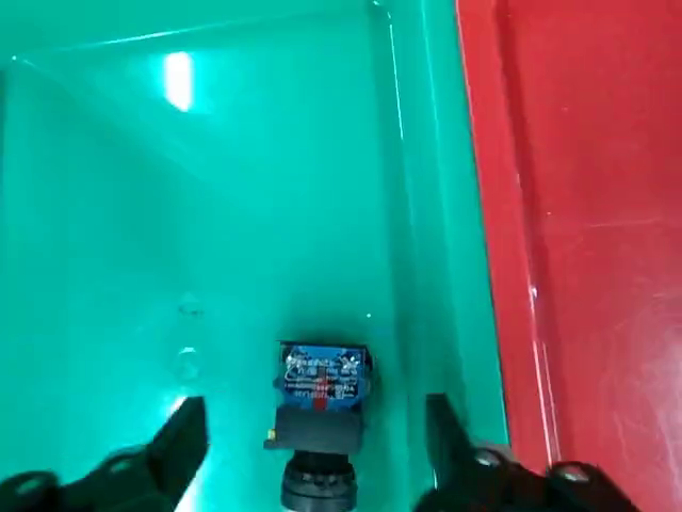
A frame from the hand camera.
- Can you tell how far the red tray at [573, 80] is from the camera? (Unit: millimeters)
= 188
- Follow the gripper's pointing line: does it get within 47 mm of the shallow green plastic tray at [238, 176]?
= No.
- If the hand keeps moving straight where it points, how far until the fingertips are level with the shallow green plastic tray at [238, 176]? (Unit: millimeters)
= 56
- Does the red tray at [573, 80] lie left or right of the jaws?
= right
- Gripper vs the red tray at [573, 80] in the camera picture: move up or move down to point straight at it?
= up
